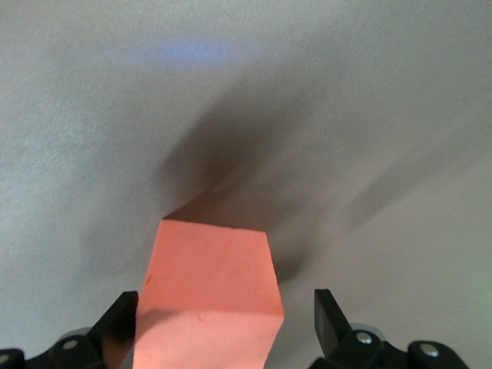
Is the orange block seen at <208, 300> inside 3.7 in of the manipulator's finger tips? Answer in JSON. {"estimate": true}
